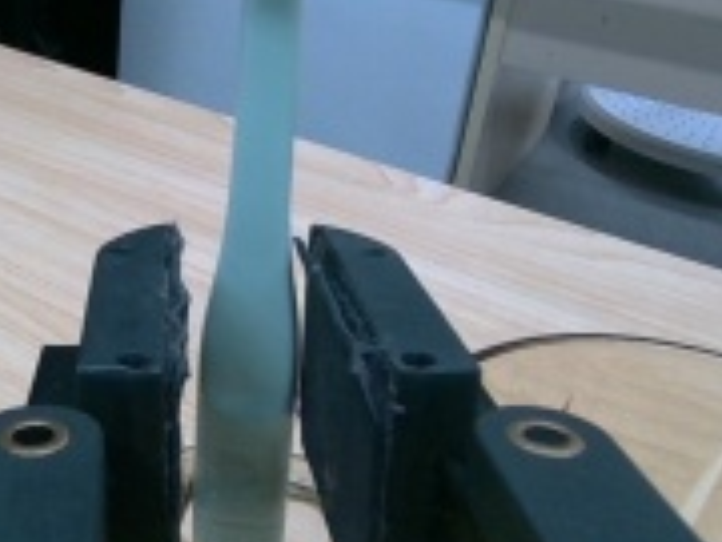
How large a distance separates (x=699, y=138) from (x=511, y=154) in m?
0.393

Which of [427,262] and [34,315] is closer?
[34,315]

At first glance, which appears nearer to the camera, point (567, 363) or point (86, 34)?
point (567, 363)

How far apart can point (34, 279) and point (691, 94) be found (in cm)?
131.6

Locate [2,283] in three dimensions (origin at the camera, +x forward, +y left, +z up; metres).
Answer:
(0.289, 0.126, -0.005)

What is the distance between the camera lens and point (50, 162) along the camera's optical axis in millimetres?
373

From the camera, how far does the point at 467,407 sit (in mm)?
78

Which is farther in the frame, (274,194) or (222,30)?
(222,30)

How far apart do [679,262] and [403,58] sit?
1225 mm

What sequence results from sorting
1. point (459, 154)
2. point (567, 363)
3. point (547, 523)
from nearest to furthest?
point (547, 523) < point (567, 363) < point (459, 154)

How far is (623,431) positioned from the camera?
0.143m

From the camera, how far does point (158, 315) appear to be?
83 millimetres

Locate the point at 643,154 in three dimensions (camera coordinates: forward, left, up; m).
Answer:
(2.123, -0.611, 0.263)

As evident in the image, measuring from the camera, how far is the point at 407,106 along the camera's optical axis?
5.205 ft

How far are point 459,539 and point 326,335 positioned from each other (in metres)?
0.023

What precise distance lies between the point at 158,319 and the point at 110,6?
1.774m

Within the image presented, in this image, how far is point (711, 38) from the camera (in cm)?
139.2

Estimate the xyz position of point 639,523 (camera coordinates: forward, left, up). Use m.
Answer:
(0.066, -0.018, -0.017)

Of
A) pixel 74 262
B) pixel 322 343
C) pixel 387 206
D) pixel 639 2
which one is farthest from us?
pixel 639 2

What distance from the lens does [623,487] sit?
0.070m

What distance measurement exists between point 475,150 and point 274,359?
60.47 inches

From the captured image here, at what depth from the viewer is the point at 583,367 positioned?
0.136 meters

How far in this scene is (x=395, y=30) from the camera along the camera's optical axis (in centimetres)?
153.0
